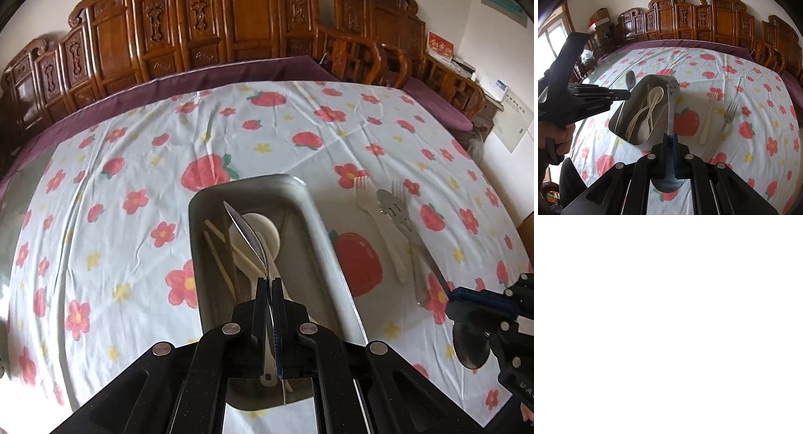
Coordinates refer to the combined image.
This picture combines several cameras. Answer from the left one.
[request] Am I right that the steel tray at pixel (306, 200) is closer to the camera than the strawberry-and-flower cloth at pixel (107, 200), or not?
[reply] Yes.
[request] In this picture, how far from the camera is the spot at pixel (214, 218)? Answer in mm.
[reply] 234 mm from the camera.
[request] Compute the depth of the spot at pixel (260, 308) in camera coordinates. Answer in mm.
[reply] The spot at pixel (260, 308) sits about 94 mm away.
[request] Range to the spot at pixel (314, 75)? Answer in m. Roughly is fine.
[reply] 0.79 m.
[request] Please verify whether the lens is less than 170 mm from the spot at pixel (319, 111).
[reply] No.
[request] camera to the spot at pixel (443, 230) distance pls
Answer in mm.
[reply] Somewhere near 263 mm.
